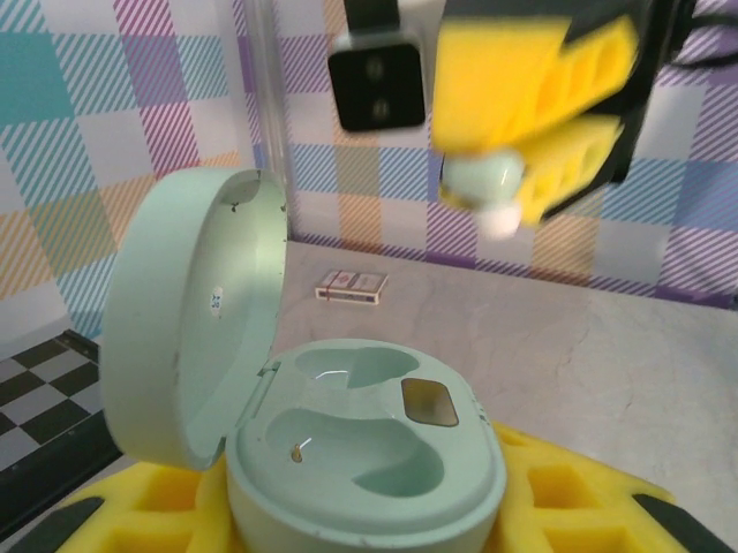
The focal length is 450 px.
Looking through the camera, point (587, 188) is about 15.5 cm away.
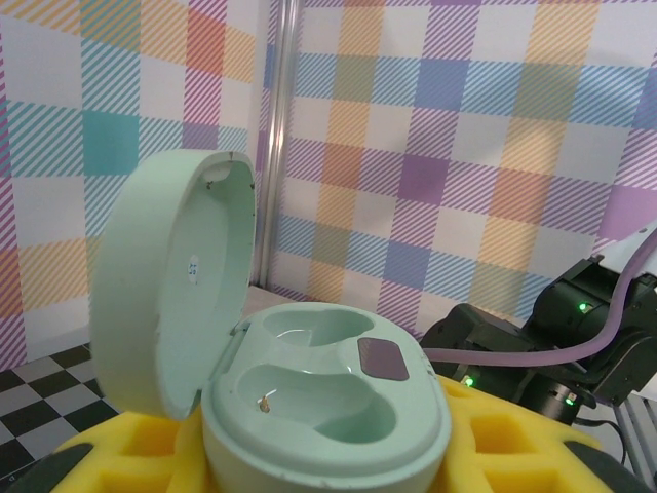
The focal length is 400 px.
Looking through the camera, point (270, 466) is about 6.2 cm away.
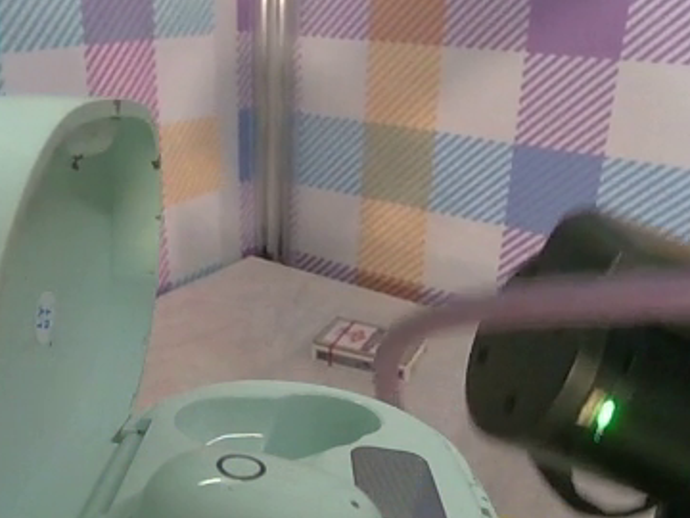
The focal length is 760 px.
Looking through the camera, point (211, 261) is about 89.7 cm away.
